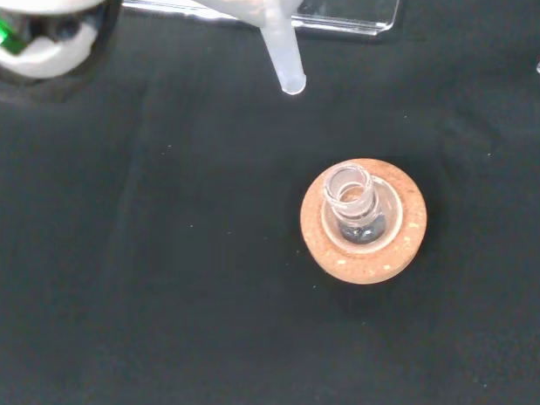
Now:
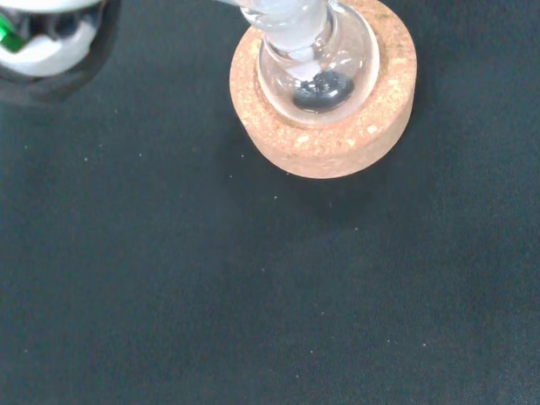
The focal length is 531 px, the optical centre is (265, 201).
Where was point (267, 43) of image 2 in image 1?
[331, 207]
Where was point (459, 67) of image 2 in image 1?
[456, 227]
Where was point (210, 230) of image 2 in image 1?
[267, 299]
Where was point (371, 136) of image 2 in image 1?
[385, 271]
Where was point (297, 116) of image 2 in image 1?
[340, 244]
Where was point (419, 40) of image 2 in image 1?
[434, 200]
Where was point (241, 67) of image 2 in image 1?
[310, 200]
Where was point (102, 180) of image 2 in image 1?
[200, 244]
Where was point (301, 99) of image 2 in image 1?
[345, 235]
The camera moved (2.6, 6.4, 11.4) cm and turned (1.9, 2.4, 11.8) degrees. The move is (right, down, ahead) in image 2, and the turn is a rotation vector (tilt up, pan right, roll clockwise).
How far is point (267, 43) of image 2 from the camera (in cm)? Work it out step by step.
Same point in image 1: (331, 207)
Lens distortion: small
Without the rotation = (331, 207) rotated by (-1.9, -2.4, -11.8) degrees = (310, 213)
Shift in y = 213 - 43 = 170 px
Pixels from centre = 213 - 201 = 12 px
Depth = (focal length · move down - pixels from centre · move ahead) / shift = (531 · 6.4 - 12 · 11.4) / 170 = (3398.4 - 136.8) / 170 = 3261.6 / 170 = 19.2 cm
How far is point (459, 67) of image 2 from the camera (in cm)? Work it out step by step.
Same point in image 1: (456, 227)
Lens distortion: small
Without the rotation = (456, 227) rotated by (-1.9, -2.4, -11.8) degrees = (435, 207)
Shift in y = 207 - 67 = 140 px
Pixels from centre = 207 - 201 = 6 px
Depth = (focal length · move down - pixels from centre · move ahead) / shift = (531 · 6.4 - 6 · 11.4) / 140 = (3398.4 - 68.4) / 140 = 3330 / 140 = 23.8 cm
